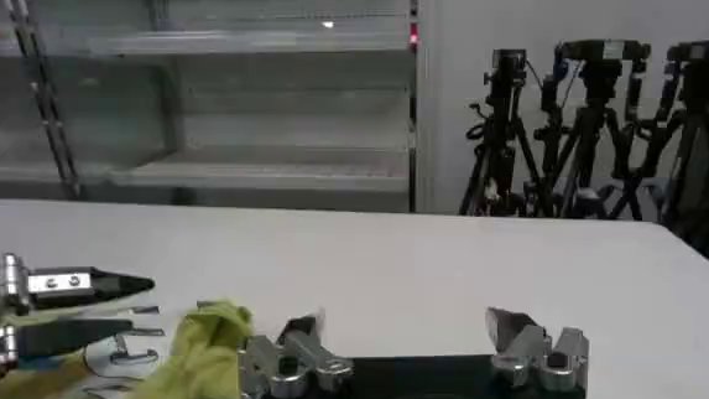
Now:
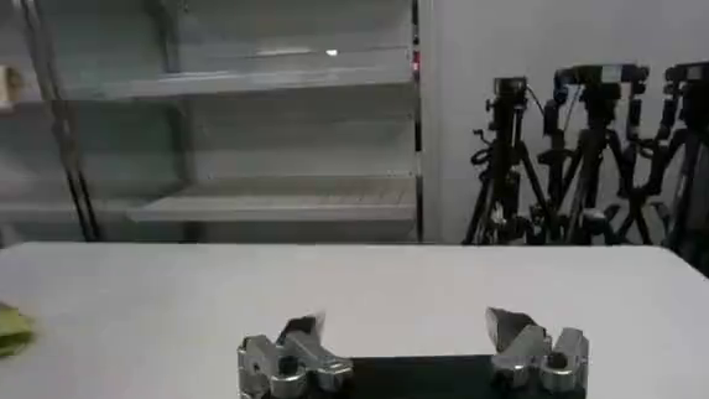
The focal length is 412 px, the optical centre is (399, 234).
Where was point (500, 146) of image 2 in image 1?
[496, 121]
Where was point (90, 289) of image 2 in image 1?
[70, 249]
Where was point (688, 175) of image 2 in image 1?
[684, 157]
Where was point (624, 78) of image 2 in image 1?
[625, 55]
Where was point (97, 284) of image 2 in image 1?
[77, 244]
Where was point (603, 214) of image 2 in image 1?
[596, 195]
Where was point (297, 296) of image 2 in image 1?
[284, 262]
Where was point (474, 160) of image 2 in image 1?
[470, 135]
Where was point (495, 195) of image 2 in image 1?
[489, 170]
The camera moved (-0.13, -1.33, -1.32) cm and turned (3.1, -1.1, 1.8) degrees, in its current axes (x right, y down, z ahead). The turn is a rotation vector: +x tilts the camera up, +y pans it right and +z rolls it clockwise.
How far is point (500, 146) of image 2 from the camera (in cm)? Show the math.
Match in image 1: (496, 121)
Lens distortion: small
Corrected for the turn = (496, 121) rotated by (-3.1, 1.1, -1.8) degrees = (500, 141)
Parallax in y = 141 - 146 = -5 px, too small to triangulate
Depth: about 117.0 cm
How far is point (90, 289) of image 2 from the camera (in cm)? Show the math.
Match in image 1: (70, 249)
Lens distortion: small
Corrected for the turn = (70, 249) rotated by (-3.1, 1.1, -1.8) degrees = (82, 281)
Parallax in x = 82 - 90 = -8 px, too small to triangulate
Depth: about 58.2 cm
